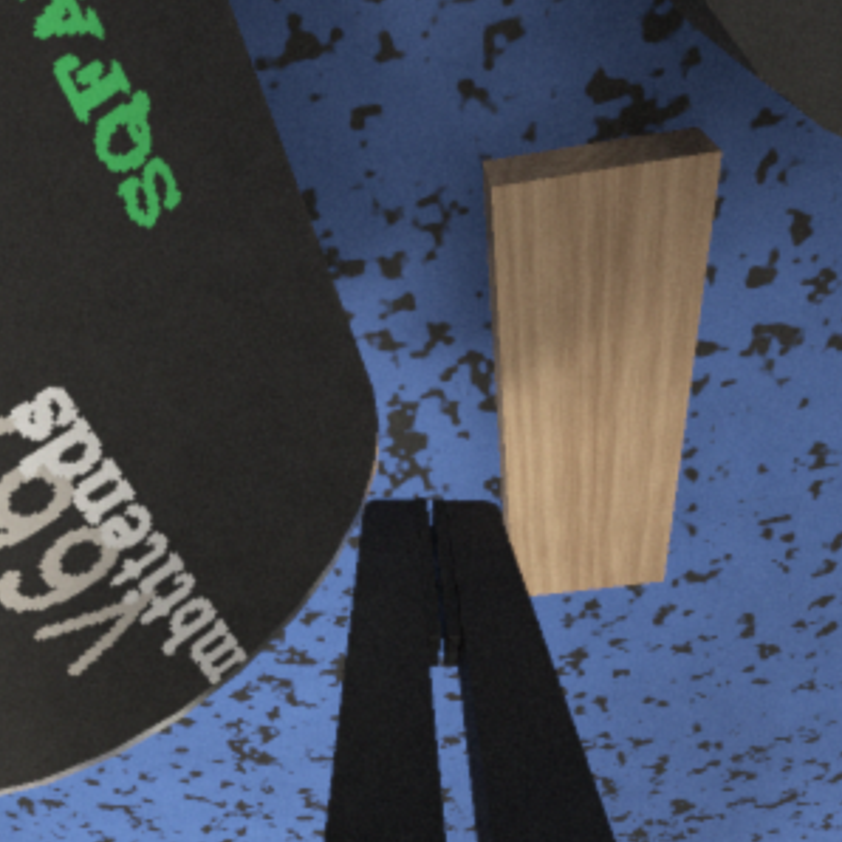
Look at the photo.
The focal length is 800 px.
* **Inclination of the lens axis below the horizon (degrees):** 49
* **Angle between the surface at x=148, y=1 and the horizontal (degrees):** 72
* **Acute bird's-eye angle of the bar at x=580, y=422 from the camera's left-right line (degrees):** 84
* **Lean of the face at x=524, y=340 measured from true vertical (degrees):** 90
